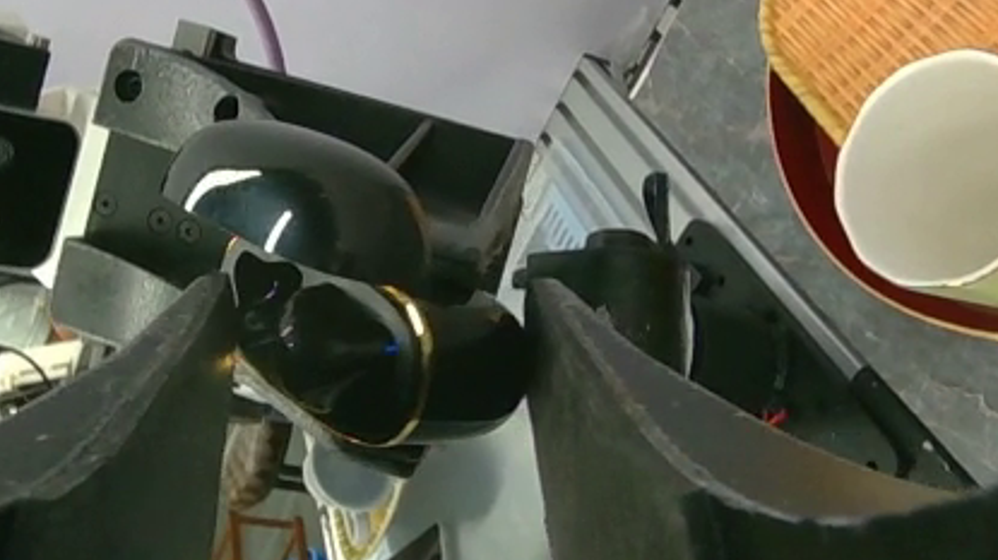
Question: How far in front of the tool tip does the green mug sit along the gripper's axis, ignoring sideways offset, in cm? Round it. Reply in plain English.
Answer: To be level with the green mug, the gripper must still advance 12 cm.

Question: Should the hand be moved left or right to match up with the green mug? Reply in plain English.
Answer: The green mug lies to the gripper's right.

